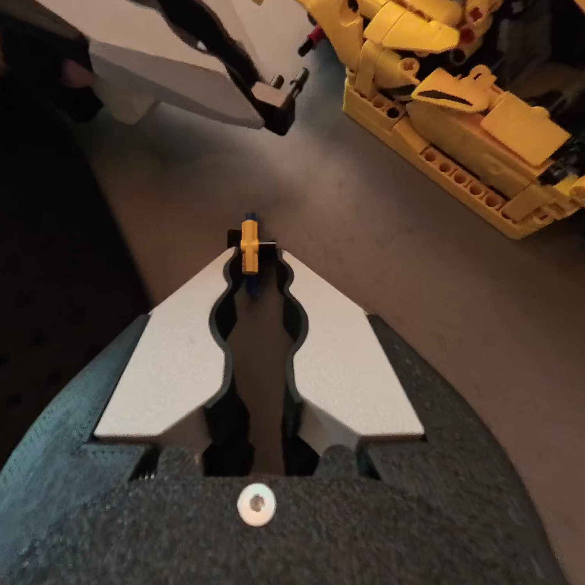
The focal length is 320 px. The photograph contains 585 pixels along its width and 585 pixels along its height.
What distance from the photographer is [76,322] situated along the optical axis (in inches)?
5.62

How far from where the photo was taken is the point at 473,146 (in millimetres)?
123

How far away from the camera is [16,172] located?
0.520ft

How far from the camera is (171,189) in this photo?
16.8 centimetres

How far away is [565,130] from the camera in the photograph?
4.58 inches

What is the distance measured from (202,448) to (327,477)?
31 millimetres

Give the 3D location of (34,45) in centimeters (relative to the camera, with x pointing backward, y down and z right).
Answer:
(-9.9, -8.5, -8.9)

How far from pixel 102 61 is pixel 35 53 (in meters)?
0.03

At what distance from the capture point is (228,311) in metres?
0.10

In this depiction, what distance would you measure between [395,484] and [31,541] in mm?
59

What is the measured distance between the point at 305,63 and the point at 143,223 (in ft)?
0.41

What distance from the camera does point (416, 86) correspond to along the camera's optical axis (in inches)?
4.69

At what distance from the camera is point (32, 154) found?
161mm

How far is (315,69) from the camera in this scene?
0.17m

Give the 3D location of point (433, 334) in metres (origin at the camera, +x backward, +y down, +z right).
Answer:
(-0.144, 0.018, 0.060)

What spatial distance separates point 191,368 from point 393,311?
0.10 metres

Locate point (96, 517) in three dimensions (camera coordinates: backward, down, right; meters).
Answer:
(-0.046, 0.034, -0.030)

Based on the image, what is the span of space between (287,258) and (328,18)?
0.319ft
